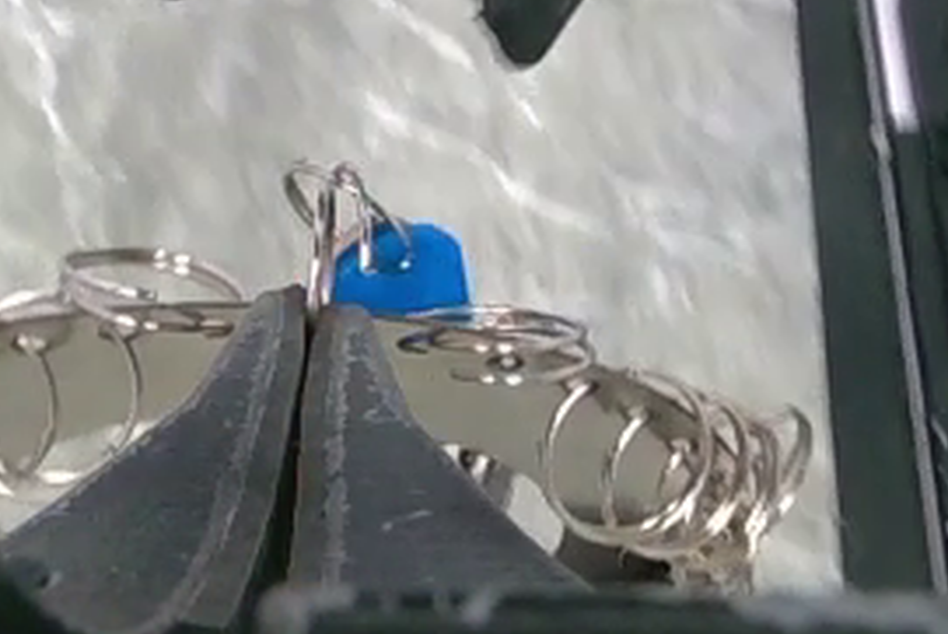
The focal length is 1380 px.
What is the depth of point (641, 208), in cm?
53.5
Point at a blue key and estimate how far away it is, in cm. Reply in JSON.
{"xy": [414, 274], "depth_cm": 16.1}
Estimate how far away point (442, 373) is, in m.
0.154
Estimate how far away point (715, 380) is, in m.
0.489
